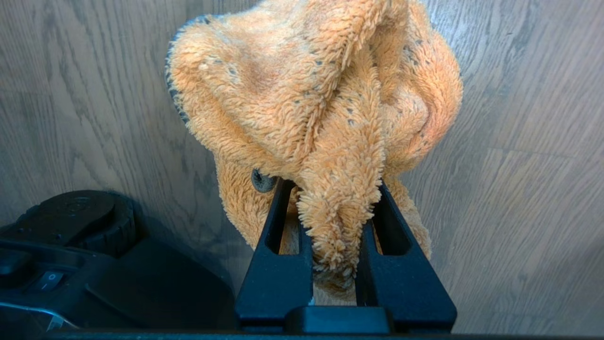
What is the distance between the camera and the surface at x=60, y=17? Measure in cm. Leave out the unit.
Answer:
37.8
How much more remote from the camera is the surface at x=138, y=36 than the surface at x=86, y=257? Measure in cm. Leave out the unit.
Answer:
5.8
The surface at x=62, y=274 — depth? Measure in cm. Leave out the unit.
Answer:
31.1
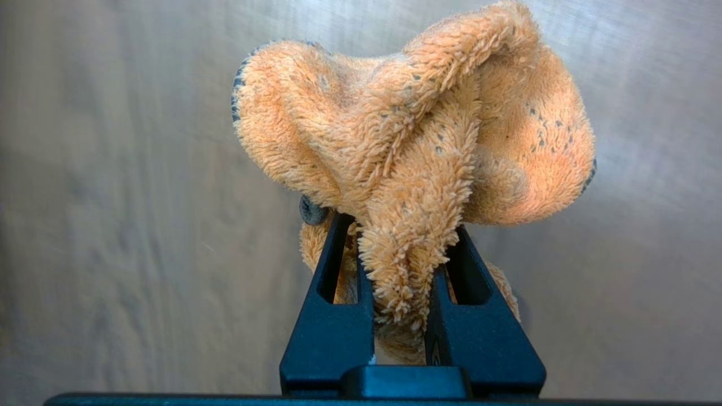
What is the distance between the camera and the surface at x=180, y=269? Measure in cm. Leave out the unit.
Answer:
29.1
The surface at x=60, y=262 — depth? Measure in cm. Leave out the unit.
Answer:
33.2
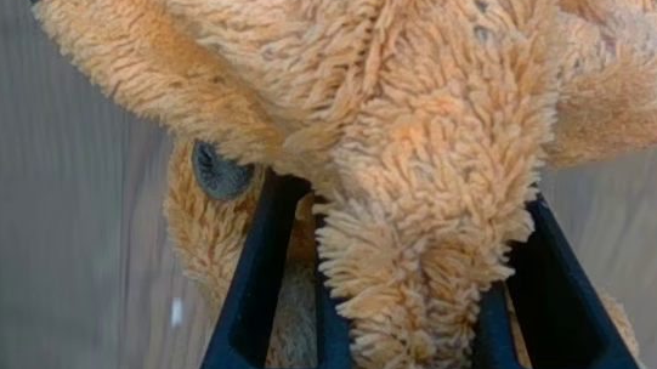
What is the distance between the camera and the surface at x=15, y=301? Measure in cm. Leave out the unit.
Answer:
39.2
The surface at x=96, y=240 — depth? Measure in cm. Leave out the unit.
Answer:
38.0
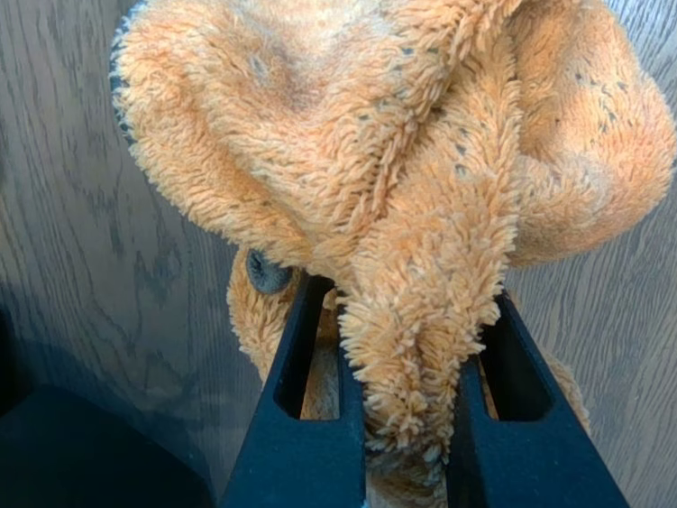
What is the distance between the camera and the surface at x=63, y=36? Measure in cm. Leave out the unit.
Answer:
39.3
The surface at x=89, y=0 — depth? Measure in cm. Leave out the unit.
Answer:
38.2
